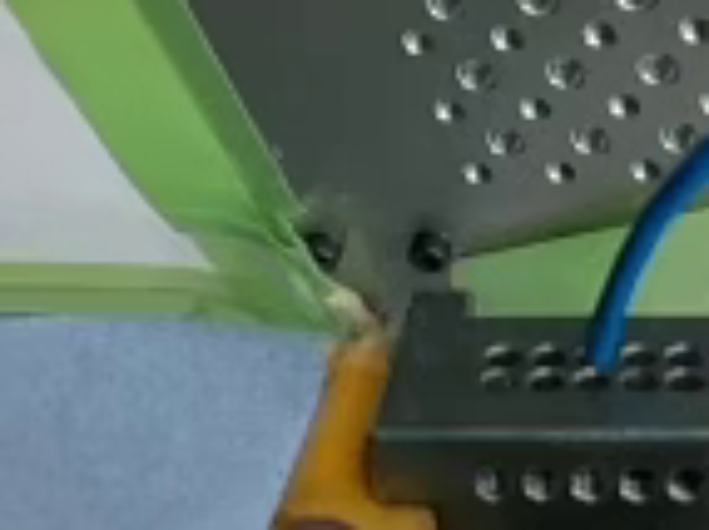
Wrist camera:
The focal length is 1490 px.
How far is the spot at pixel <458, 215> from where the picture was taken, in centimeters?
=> 36.1 cm
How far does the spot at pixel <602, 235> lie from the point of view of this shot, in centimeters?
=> 34.9 cm
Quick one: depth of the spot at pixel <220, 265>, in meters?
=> 0.416 m
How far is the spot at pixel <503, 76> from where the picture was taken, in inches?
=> 12.5 in
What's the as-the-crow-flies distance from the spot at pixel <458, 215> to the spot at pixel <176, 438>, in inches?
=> 6.8 in
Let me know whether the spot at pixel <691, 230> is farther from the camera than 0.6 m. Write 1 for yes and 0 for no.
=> 0
